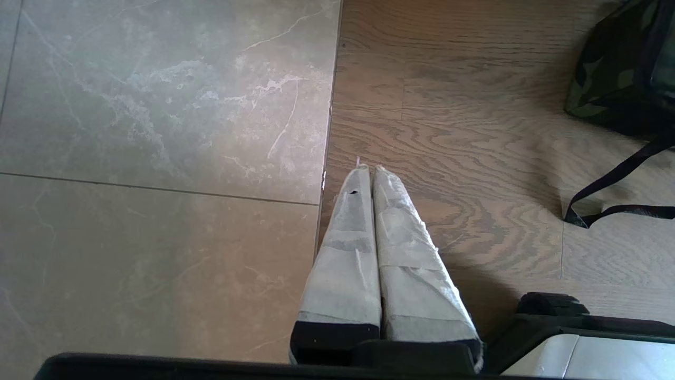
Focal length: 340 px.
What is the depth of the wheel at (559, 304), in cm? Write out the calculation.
Physical size ≈ 10.0 cm
Edge pixels: (519, 302), (584, 306)
Size in the image = √((584 - 519)² + (306 - 302)²) = 65 px
Distance = focal length × physical size / size in the image = 340 × 10.0 / 65 = 52.3 cm
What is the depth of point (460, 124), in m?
0.626
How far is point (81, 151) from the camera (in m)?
0.614
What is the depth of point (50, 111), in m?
0.623
